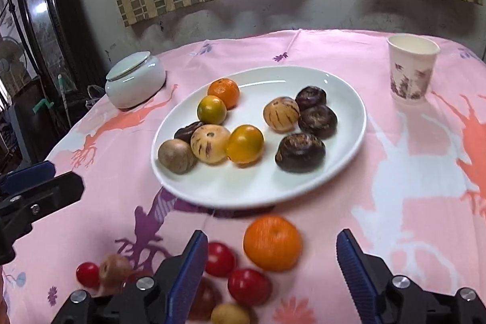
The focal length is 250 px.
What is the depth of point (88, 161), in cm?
33.4
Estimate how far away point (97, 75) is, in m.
1.121
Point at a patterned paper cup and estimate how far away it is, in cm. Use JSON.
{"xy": [413, 55], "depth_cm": 23.0}
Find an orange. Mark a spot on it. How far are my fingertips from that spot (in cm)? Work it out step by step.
Where the fingertips would meet: pixel (275, 239), depth ≈ 12.9 cm
Orange: pixel (273, 243), depth ≈ 17.2 cm
Ahead = object depth − fingertip depth = 17.2 − 12.9 = 4.3 cm
Right of the fingertips ≈ -0.1 cm
Down from the fingertips ≈ 1.5 cm
Total distance = √(ahead² + right² + down²) = √(4.3² + (-0.1)² + 1.5²) = 4.6 cm
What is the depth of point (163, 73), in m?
0.453
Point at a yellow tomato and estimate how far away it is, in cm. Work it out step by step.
Pixel: (244, 147)
Edge pixels: (242, 164), (248, 124)
Size in pixels = √((248 − 242)² + (164 − 124)²) = 40 px
True size ≈ 4.0 cm
Depth = focal length × true size / size in pixels = 250 × 4.0 / 40 = 25.0 cm
